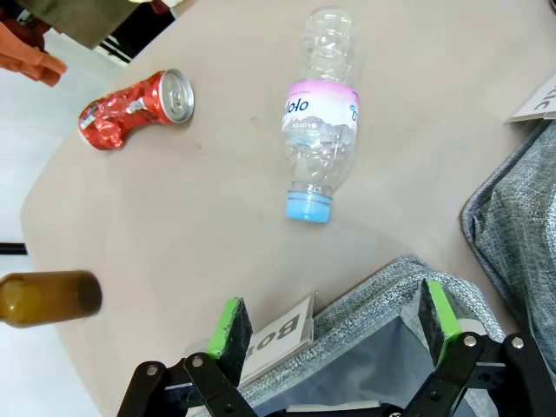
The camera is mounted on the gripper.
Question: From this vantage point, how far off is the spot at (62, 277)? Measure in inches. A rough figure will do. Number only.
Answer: 11

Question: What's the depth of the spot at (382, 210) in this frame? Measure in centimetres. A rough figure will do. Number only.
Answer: 24

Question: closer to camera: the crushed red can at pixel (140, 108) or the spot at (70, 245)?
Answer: crushed red can at pixel (140, 108)

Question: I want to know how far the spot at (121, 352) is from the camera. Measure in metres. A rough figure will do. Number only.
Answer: 0.29

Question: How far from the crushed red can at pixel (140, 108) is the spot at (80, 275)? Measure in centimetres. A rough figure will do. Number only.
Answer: 19

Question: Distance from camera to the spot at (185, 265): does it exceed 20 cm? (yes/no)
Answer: yes

